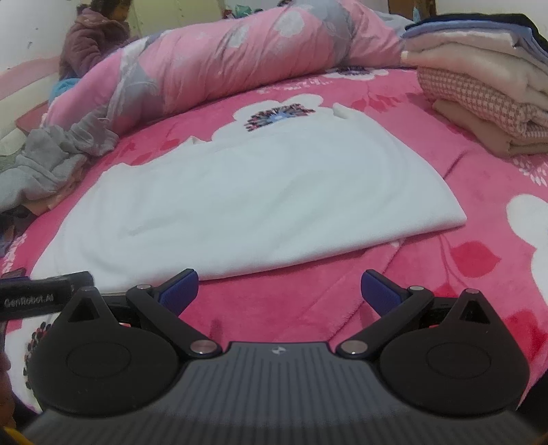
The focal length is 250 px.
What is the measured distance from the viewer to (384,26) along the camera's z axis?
2.178 ft

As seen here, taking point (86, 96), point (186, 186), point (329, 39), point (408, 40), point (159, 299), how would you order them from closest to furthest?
point (159, 299) < point (186, 186) < point (408, 40) < point (86, 96) < point (329, 39)

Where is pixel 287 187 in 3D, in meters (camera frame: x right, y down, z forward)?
(0.009, -0.026, 0.256)

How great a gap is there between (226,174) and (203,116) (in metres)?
0.334

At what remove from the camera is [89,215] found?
29.4cm

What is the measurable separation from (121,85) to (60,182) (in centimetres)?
30.8

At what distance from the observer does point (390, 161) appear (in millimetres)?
269

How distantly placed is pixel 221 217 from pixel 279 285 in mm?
95

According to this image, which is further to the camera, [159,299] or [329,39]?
[329,39]

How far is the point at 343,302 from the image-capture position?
16.8 centimetres

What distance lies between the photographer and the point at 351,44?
67.8cm

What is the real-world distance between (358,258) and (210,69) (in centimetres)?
61.6

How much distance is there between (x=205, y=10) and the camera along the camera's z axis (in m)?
1.579

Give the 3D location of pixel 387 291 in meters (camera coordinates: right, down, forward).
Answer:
(0.048, 0.034, 0.102)

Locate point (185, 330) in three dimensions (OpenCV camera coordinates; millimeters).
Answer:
(-26, 33, 64)

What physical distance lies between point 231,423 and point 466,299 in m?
0.085

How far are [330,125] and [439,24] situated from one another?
277 millimetres

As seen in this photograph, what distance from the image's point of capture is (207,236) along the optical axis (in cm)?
22.9

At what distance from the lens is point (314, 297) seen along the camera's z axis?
178 mm

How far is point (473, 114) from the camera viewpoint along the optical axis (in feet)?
1.060

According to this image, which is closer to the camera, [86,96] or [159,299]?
[159,299]

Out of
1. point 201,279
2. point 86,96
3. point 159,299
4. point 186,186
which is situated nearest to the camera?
point 159,299
